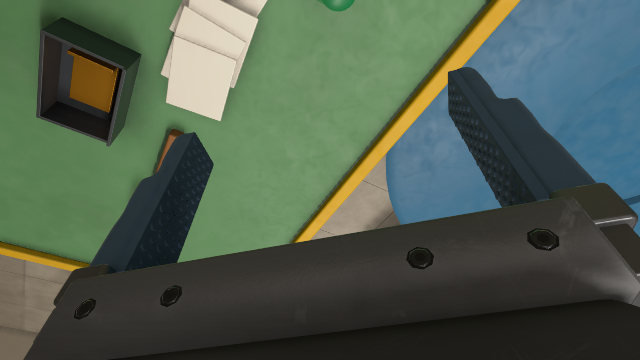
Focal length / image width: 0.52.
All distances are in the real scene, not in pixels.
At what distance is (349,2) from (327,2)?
0.059 feet

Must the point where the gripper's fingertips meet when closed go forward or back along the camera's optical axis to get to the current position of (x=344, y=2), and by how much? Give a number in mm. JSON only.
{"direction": "forward", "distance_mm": 125}

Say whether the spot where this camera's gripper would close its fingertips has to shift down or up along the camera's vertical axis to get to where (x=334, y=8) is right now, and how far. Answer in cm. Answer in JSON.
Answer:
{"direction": "up", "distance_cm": 11.6}

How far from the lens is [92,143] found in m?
0.583

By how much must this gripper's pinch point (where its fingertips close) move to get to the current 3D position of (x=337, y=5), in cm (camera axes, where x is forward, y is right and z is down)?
(12.7, 1.5, -11.7)

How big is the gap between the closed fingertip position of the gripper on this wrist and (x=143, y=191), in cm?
7.6

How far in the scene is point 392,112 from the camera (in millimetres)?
559

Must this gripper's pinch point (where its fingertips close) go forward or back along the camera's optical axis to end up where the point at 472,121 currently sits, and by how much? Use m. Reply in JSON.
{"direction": "back", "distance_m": 0.036}

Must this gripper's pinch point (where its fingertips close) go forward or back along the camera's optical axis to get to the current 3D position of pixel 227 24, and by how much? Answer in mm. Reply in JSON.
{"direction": "forward", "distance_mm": 296}

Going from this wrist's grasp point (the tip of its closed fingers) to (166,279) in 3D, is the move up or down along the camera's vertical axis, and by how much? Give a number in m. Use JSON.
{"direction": "down", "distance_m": 0.047}

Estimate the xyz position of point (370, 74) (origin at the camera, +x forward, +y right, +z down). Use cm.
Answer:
(51.5, 7.6, -15.9)

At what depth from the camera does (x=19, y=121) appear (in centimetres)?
55.1

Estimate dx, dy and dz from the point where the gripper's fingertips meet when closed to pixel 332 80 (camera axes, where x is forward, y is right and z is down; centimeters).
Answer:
(36.7, 1.9, -12.5)

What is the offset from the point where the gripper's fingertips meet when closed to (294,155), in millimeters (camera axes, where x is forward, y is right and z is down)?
(460, -45, -18)

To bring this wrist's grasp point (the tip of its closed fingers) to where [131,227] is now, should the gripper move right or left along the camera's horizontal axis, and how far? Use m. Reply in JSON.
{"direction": "left", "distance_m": 0.061}

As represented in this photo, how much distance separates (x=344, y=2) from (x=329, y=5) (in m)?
0.013

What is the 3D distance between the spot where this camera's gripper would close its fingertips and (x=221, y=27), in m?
0.368

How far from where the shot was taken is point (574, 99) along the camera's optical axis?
615mm

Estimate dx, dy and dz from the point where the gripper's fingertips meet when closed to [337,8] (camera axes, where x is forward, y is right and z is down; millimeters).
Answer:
(130, 15, -116)
